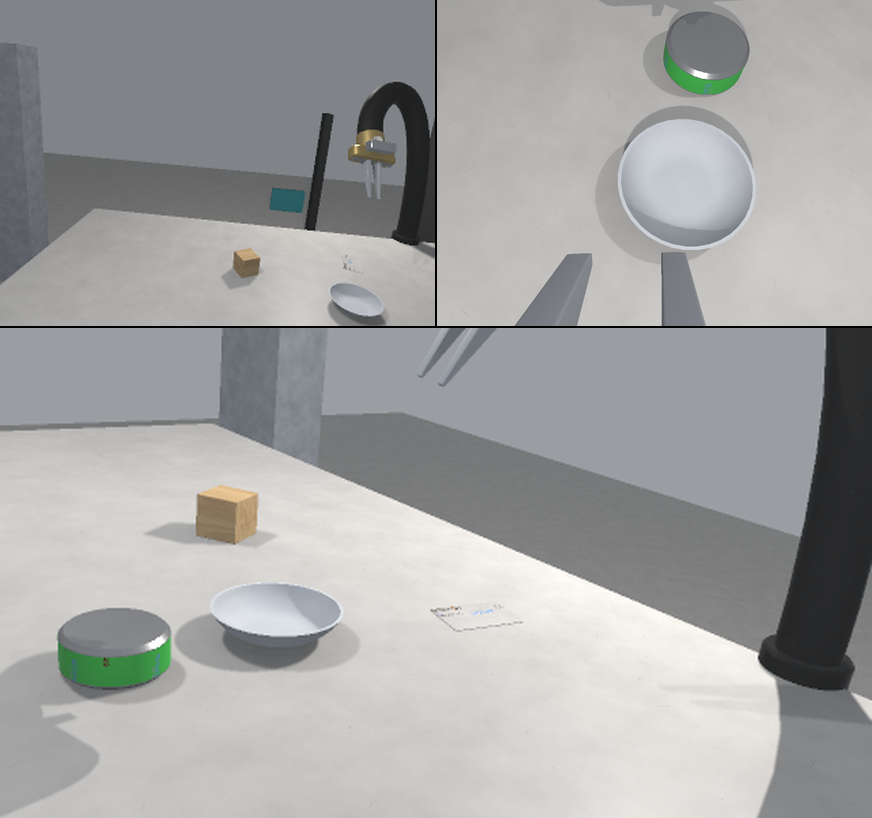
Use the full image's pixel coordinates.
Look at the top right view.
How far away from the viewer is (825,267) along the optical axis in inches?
14.46

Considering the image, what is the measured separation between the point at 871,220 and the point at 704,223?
163 millimetres

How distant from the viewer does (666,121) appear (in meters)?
0.380

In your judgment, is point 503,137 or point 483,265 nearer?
point 483,265

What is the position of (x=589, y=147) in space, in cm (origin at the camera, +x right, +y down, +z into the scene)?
(-6.1, -1.4, 39.2)

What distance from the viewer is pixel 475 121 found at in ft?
1.282

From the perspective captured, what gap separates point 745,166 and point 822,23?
23.1 cm

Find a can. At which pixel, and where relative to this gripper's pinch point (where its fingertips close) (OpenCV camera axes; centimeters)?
[705, 52], offset (5.8, -13.5, 29.1)

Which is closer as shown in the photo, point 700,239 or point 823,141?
point 700,239

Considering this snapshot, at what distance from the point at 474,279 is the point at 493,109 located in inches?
6.22

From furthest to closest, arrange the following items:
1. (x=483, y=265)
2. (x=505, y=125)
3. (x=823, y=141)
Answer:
(x=823, y=141)
(x=505, y=125)
(x=483, y=265)

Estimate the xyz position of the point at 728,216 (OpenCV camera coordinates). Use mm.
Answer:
(65, 47, 364)

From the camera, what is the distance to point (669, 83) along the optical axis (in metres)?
0.429

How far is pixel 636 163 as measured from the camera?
1.229 ft

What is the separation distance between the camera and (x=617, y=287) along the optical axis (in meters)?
0.344

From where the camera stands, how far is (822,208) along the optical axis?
390 millimetres

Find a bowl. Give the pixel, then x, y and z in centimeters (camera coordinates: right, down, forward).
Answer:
[686, 184], at (3.0, 2.0, 38.2)

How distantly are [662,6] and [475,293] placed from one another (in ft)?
1.142

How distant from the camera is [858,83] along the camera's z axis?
453 mm
